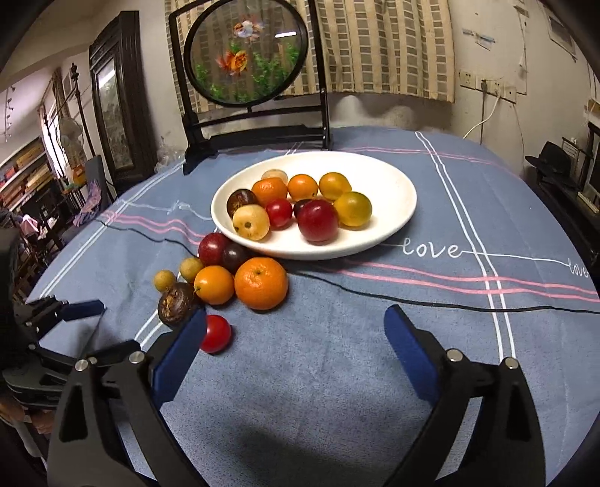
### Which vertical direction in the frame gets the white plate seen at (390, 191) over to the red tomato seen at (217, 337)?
down

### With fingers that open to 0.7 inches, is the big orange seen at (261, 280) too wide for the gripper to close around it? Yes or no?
yes

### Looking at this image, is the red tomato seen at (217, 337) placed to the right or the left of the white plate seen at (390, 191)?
left

